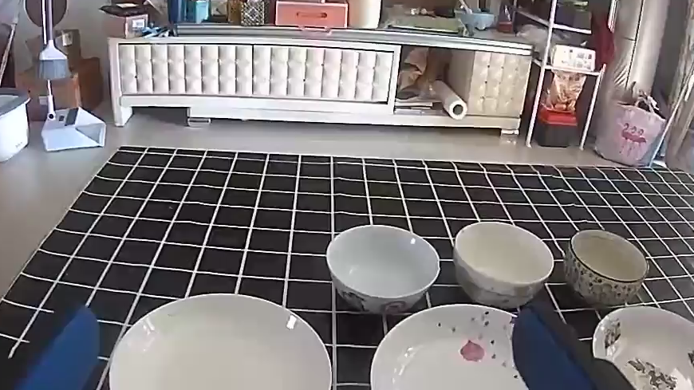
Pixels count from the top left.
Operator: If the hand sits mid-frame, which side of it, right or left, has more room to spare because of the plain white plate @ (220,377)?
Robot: Right.
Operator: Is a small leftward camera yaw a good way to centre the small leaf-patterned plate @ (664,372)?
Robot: No.
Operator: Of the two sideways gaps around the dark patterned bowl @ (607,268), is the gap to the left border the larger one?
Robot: Yes.
